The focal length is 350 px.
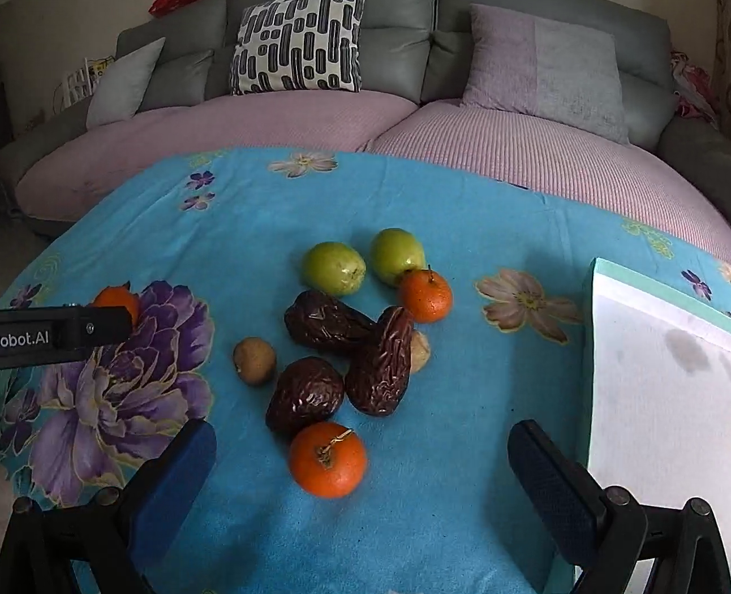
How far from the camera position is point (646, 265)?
0.877 ft

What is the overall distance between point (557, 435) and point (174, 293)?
280mm

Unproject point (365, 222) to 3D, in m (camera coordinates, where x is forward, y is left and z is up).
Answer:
(0.306, 0.000, 0.067)

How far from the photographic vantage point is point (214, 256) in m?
0.276

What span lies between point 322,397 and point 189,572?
0.369 ft

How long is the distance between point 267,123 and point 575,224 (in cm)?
54.7

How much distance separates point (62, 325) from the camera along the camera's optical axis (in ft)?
0.290

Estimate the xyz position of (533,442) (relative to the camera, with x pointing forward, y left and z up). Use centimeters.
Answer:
(8.4, -4.8, -4.1)

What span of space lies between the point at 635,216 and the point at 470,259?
0.323m

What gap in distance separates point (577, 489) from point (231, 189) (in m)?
0.403

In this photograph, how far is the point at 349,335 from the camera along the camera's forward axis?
18.9 centimetres

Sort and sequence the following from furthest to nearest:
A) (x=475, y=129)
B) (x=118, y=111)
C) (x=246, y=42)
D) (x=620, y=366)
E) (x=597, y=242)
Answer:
1. (x=118, y=111)
2. (x=246, y=42)
3. (x=475, y=129)
4. (x=597, y=242)
5. (x=620, y=366)

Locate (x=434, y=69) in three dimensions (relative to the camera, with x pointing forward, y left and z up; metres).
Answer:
(0.811, -0.195, 0.642)

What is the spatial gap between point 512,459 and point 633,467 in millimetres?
121

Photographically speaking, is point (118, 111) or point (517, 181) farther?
point (118, 111)

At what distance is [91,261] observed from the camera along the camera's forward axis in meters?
0.277

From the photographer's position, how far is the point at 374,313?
8.97 inches

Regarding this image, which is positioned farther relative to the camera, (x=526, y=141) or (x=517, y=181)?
(x=526, y=141)

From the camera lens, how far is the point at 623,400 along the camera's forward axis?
0.546ft

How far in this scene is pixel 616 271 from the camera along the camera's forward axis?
216 mm

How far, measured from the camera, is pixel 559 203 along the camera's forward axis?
34.2cm

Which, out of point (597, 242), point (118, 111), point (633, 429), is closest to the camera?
point (633, 429)

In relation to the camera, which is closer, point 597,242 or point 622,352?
point 622,352
